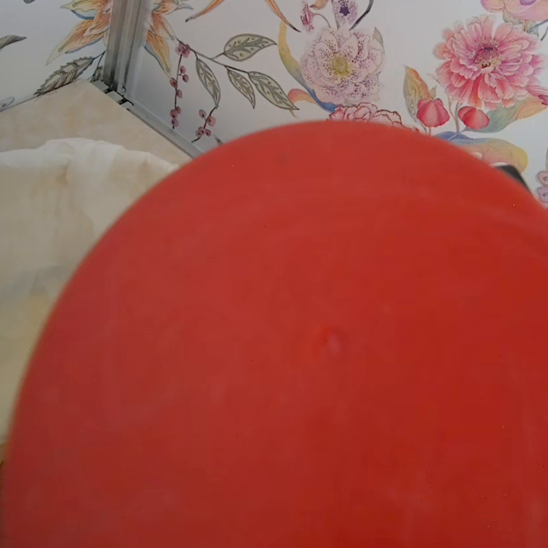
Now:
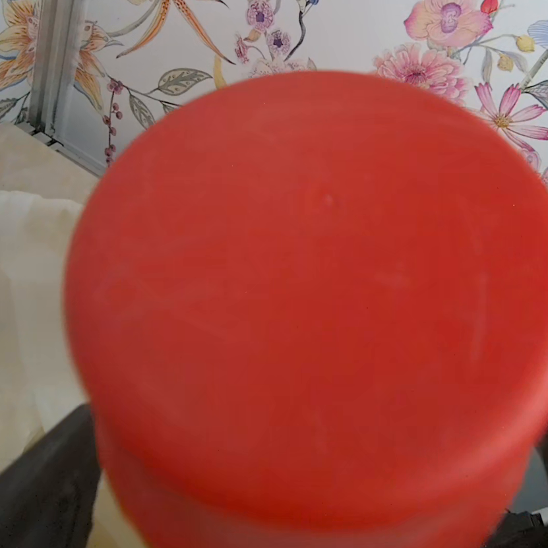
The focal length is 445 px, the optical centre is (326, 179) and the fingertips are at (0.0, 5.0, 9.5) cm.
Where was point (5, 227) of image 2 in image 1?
[91, 174]
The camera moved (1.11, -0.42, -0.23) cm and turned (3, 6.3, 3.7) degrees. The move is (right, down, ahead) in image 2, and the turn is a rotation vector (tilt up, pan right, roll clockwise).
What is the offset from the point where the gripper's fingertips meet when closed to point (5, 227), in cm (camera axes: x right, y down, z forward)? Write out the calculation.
In image 1: (91, 174)
Lens distortion: small
Corrected for the turn = (91, 174) rotated by (-3, -6.3, -3.7) degrees = (25, 216)
Disparity in x = 25 - 5 = 20 px
Pixels from centre = 25 - 326 = -301 px
Depth = (focal length * move right - pixels from centre * move ahead) / disparity = (445 * 1.11 - (-301) * (-0.23)) / 20 = (493.95 - 69.23) / 20 = 424.72 / 20 = 21.2 cm
Right of the camera = (x - centre x) * depth / focal length = (5 - 326) * 21.2 / 445 = -15.3 cm
Down from the camera = (y - centre y) * depth / focal length = (227 - 179) * 21.2 / 445 = 2.3 cm
Offset = (right, down, depth) - fingertips = (-15.3, 2.3, 21.2) - (0.0, 5.0, 9.5) = (-15.3, -2.7, 11.7) cm
Between the fingers? no
